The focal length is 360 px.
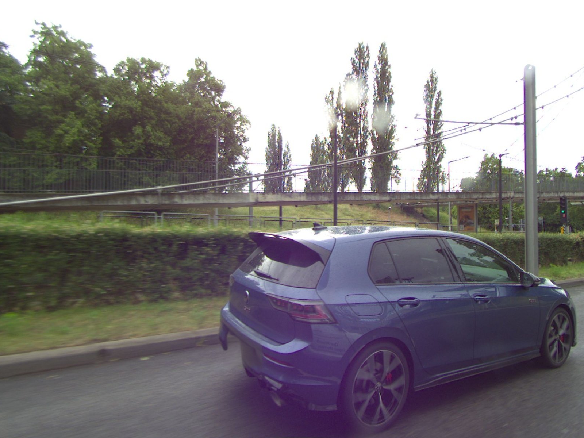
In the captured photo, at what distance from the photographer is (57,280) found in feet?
18.0

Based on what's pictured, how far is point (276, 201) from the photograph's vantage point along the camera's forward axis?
17.5m

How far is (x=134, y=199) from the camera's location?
1247cm

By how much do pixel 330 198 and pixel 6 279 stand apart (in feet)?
45.7

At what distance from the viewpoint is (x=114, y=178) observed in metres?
32.5

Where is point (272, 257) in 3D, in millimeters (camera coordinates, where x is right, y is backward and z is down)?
(-133, -2411, 248)

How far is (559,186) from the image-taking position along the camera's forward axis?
2845cm

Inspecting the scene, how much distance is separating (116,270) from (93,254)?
45 cm

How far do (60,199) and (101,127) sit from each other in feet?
84.4

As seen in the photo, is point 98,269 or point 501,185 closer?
point 98,269

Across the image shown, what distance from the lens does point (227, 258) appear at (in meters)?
2.28

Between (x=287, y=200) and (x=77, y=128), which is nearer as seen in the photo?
(x=287, y=200)

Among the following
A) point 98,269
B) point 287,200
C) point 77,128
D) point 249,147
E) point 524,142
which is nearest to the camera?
point 98,269

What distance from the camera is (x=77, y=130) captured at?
97.6 ft

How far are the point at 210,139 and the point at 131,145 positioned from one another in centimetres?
762

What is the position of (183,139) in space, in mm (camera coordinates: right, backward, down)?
(-11010, -36795, -7729)

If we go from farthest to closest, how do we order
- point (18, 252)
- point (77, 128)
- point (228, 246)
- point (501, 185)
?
point (77, 128) > point (501, 185) > point (18, 252) > point (228, 246)

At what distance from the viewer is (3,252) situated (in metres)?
5.09

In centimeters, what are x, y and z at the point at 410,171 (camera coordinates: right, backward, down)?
(652, -1966, -253)

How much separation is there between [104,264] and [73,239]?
0.59 metres

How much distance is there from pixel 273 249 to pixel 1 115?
4206 centimetres

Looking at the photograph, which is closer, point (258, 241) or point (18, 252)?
point (258, 241)

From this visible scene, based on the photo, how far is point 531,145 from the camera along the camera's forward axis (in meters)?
9.68
